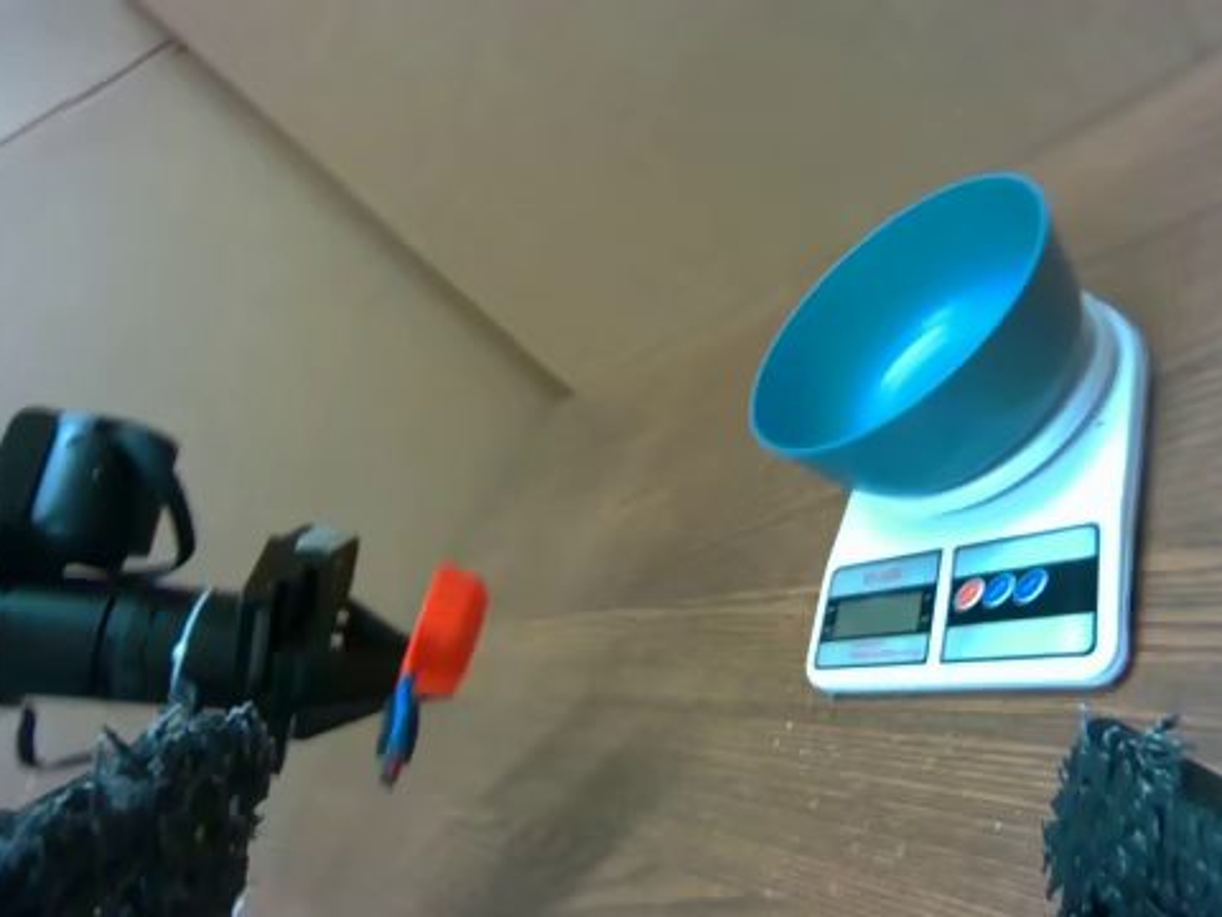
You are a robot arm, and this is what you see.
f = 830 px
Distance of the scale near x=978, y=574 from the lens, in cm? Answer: 35.5 centimetres.
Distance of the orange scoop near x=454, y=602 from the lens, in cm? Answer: 40.1 centimetres.
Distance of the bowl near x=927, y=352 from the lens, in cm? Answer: 44.8 centimetres.
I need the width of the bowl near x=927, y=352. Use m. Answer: 0.135 metres.
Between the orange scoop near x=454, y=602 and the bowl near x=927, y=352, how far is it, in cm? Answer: 27.9 centimetres.
